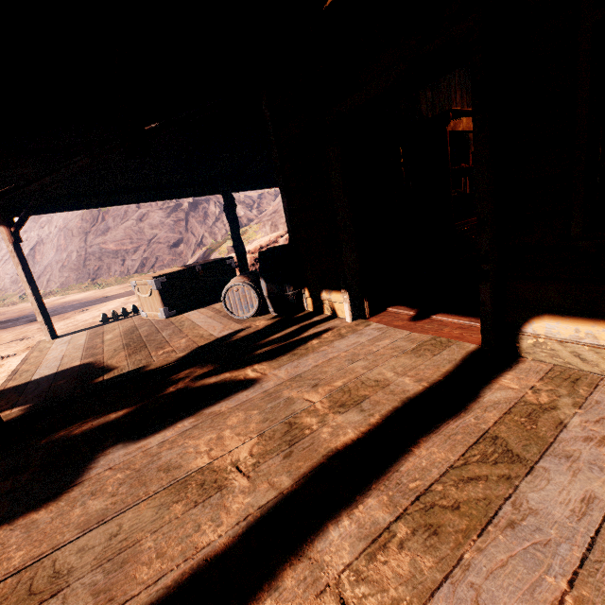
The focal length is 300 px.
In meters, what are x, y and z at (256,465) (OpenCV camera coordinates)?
(-0.26, 0.94, 1.75)

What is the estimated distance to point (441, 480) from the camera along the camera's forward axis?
4.68 ft

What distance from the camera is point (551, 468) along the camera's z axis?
1.39 meters

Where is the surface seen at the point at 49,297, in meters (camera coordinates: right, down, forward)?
(-22.92, -0.47, 27.42)

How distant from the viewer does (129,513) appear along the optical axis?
1.59 meters

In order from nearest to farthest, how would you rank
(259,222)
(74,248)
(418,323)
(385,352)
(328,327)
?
(385,352)
(418,323)
(328,327)
(259,222)
(74,248)

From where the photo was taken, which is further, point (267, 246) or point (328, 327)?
point (267, 246)

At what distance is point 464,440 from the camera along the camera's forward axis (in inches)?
64.2

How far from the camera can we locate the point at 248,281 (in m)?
4.75

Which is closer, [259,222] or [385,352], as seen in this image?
[385,352]

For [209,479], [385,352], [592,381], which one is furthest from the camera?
[385,352]

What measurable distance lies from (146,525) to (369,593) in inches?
43.5

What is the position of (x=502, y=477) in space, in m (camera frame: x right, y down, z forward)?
(0.92, 0.81, 1.39)

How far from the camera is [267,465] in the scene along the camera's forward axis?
173 cm

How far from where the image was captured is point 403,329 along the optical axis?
330cm

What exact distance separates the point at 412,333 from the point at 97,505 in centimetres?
284

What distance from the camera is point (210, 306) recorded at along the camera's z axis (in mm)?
6301

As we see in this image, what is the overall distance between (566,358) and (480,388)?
2.09ft

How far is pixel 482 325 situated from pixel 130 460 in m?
2.72

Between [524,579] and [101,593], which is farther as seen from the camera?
[101,593]

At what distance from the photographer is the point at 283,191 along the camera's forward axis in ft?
14.1

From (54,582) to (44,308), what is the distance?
620 centimetres

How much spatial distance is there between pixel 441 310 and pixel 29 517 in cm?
387
